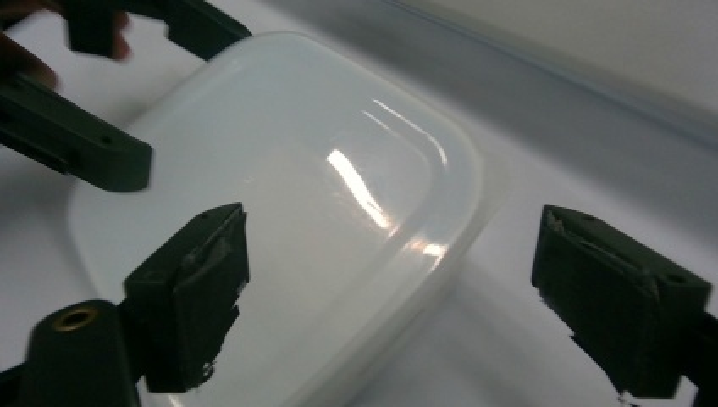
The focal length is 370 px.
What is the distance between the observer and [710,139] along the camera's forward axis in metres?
0.15

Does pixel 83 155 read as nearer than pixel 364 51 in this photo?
Yes

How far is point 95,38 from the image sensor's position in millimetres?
158

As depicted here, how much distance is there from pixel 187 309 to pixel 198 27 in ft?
0.47

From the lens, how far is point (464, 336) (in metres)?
0.14

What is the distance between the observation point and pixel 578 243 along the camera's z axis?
78 millimetres

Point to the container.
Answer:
(288,212)

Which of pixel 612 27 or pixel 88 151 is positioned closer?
pixel 88 151

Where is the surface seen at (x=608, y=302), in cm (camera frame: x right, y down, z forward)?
(4.9, 2.0, 7.2)

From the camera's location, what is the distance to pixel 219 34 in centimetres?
16.4

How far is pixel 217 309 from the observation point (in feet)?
0.26

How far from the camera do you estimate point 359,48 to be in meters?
0.23

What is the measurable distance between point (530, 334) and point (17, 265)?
10.73 inches

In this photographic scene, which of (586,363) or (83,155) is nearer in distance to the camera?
(83,155)

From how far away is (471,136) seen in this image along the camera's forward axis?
0.594 feet

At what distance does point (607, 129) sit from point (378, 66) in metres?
0.12

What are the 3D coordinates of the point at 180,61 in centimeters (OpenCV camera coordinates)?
(-12.9, -10.2, 26.5)

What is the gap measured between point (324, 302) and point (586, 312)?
0.10 meters
